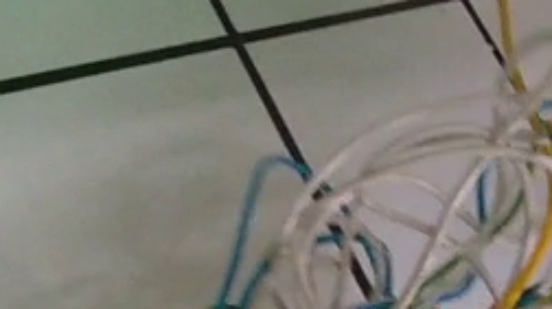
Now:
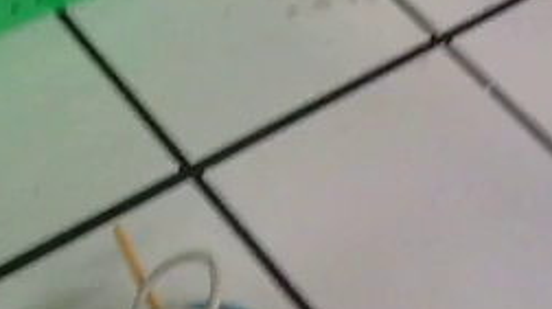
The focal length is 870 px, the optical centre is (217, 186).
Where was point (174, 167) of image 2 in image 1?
[222, 32]
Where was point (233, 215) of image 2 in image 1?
[265, 88]
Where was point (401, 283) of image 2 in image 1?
[392, 184]
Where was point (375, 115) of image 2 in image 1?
[396, 40]
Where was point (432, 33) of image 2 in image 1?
out of view
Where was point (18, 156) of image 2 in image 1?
out of view
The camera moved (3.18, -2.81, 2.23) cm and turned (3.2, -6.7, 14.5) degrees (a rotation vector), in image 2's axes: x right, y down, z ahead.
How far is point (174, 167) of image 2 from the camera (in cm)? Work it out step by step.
Same point in image 1: (222, 32)
Lens distortion: small
Corrected for the turn = (222, 32) rotated by (-3.2, 6.7, -14.5) degrees = (290, 71)
Shift in x = 290 - 174 = 116 px
Pixels from centre = 290 - 217 = 73 px
Depth = (focal length * move right - pixels from centre * move ahead) / shift = (870 * 3.18 - 73 * 2.23) / 116 = (2766.6 - 162.79) / 116 = 2603.81 / 116 = 22.4 cm
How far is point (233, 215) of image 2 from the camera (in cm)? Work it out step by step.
Same point in image 1: (265, 88)
Lens distortion: small
Corrected for the turn = (265, 88) rotated by (-3.2, 6.7, -14.5) degrees = (346, 114)
Shift in x = 346 - 233 = 113 px
Pixels from centre = 346 - 217 = 129 px
Depth = (focal length * move right - pixels from centre * move ahead) / shift = (870 * 3.18 - 129 * 2.23) / 113 = (2766.6 - 287.67) / 113 = 2478.93 / 113 = 21.9 cm
